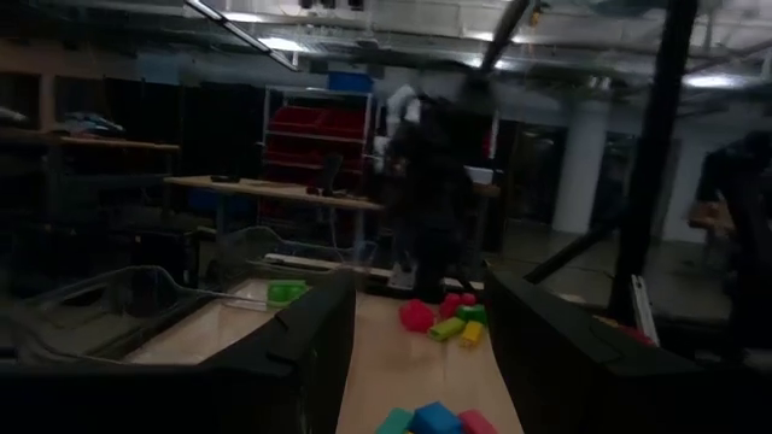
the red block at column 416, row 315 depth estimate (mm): 635
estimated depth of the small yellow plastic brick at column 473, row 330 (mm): 623
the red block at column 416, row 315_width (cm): 5.5
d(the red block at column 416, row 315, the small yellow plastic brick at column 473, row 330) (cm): 9.3
